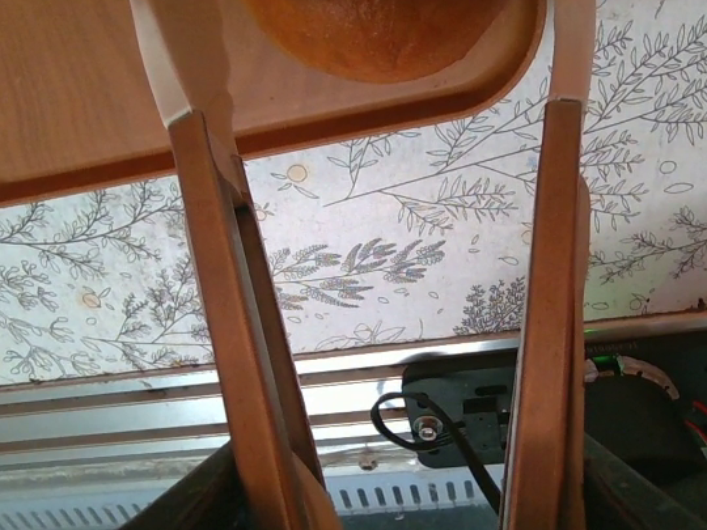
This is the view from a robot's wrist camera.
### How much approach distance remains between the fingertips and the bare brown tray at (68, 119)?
About 14.6 cm

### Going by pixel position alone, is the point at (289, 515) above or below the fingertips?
Below

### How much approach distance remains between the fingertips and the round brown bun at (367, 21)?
About 9.1 cm

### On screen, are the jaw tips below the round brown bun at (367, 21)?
Yes

